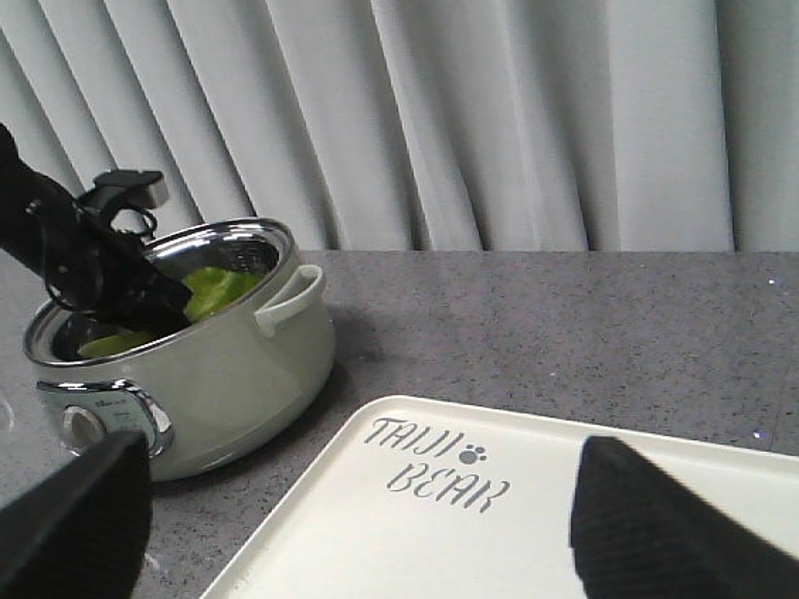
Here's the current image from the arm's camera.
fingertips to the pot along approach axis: 14.4 inches
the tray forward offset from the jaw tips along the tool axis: 10.0 inches
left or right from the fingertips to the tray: right
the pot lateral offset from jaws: left: 4.4 inches
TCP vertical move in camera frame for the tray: down
